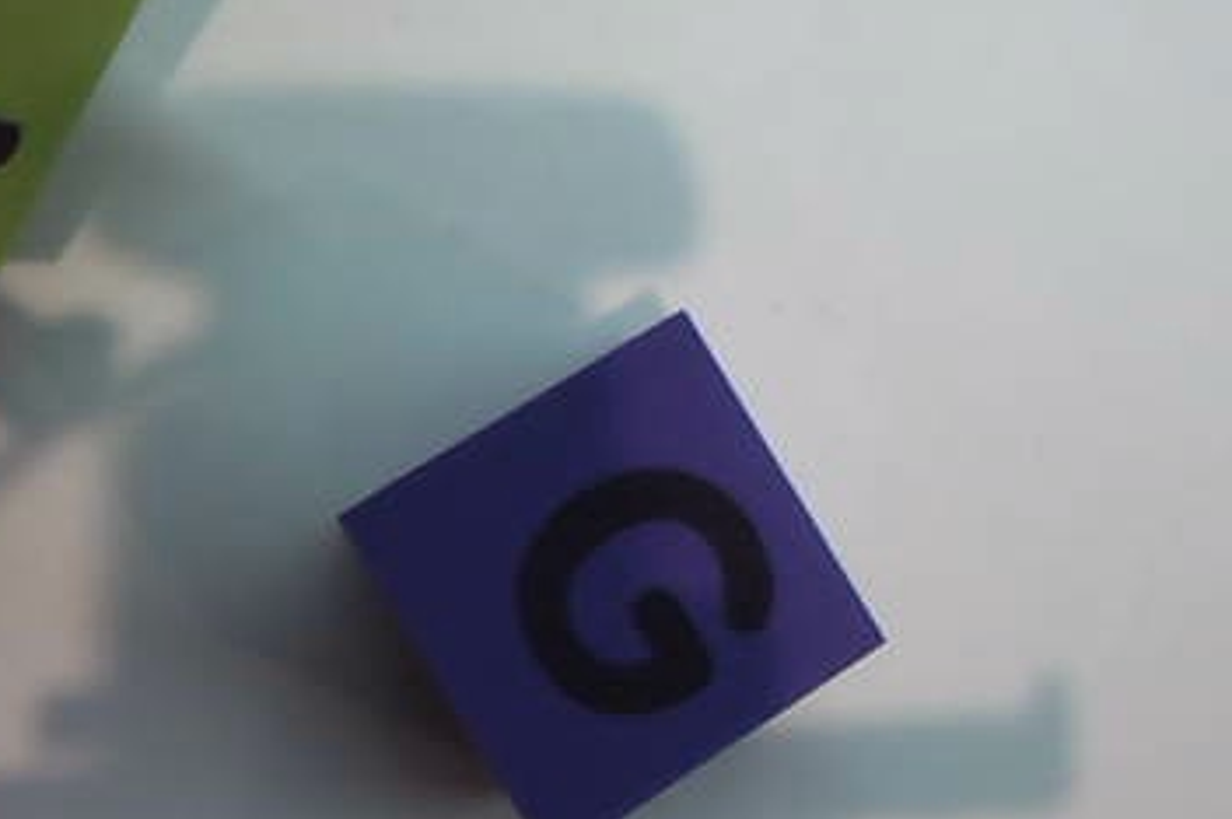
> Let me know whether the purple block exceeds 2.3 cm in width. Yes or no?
yes
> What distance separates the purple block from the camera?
roughly 19.8 cm
